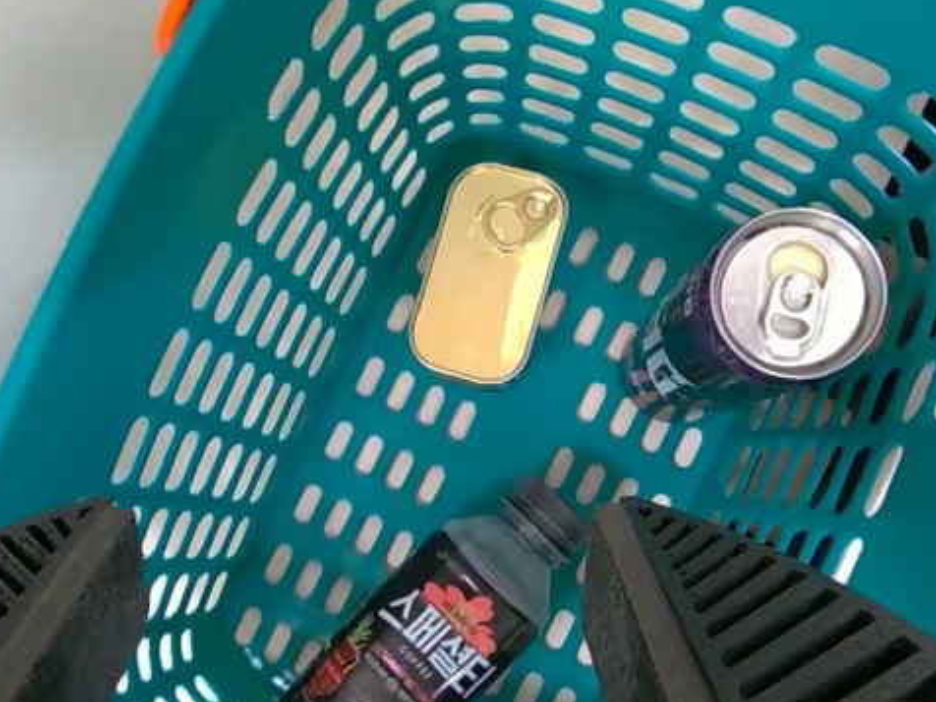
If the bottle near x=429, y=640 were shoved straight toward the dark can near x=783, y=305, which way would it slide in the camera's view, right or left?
right

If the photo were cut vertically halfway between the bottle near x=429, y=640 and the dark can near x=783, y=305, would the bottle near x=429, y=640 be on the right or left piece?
left

